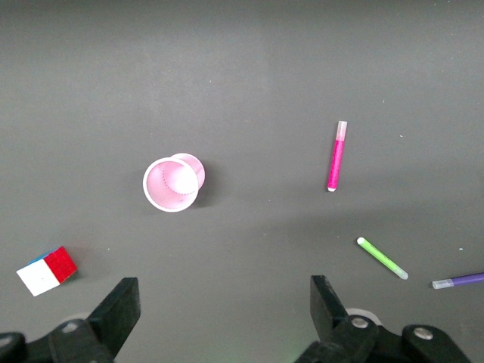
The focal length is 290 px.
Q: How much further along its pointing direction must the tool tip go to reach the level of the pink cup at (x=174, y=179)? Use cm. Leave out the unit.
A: 40.2
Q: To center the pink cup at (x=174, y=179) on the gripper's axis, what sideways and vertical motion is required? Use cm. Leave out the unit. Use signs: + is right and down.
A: [-12.5, -3.7]
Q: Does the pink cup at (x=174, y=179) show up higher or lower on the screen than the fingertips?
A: higher
